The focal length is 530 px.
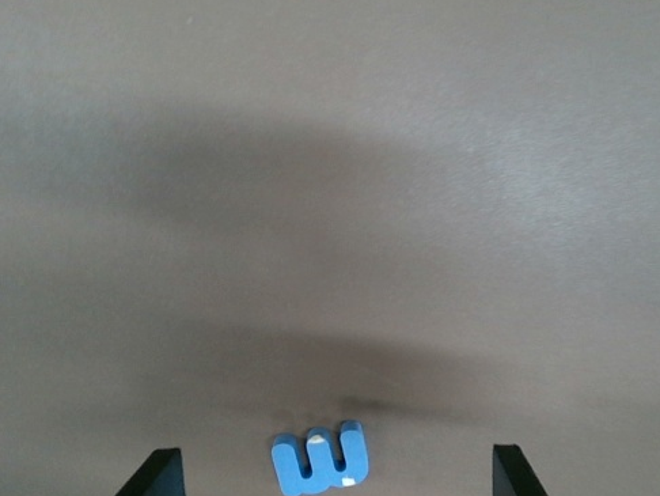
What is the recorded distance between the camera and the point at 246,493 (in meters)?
0.22

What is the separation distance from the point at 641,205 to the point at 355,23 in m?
0.12

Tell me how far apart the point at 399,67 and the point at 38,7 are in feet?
0.43

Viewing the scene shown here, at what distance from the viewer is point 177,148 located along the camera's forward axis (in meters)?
0.20

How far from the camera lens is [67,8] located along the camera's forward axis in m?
0.20

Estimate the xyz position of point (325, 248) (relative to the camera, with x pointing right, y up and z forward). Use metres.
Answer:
(-0.001, 0.000, 0.198)

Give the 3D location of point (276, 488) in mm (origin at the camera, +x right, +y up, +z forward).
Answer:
(-22, -99, 215)

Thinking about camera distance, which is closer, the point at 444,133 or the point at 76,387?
the point at 444,133

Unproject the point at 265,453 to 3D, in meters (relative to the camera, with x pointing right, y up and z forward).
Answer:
(-0.026, -0.083, 0.213)

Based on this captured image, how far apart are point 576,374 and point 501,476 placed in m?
0.09

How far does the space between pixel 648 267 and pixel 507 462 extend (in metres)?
0.11

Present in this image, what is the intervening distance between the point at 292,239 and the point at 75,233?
8.3 centimetres

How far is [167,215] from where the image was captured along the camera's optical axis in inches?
7.98

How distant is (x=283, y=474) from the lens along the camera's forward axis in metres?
0.21

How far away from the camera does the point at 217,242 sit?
0.20 metres

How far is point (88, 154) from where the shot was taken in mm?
202

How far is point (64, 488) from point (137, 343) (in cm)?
7.3

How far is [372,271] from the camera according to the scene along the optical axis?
0.650ft

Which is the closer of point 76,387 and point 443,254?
point 443,254

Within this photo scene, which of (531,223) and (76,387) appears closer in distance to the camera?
(531,223)

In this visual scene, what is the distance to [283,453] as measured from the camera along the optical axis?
20.5 cm
